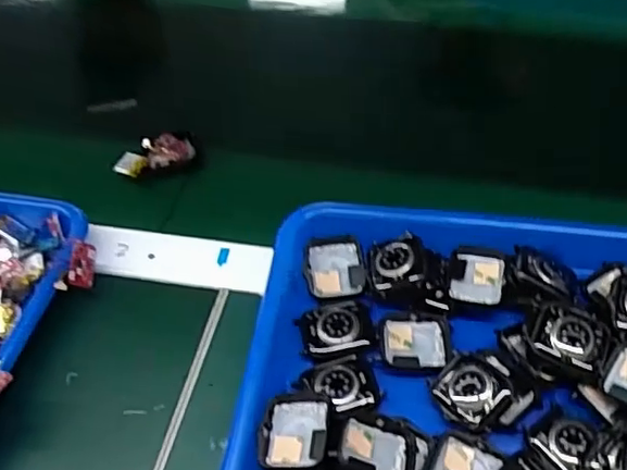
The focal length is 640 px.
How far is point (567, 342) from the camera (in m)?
0.351
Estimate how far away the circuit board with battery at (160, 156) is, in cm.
49.9
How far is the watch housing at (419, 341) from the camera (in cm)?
37.6
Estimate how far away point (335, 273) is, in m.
0.399
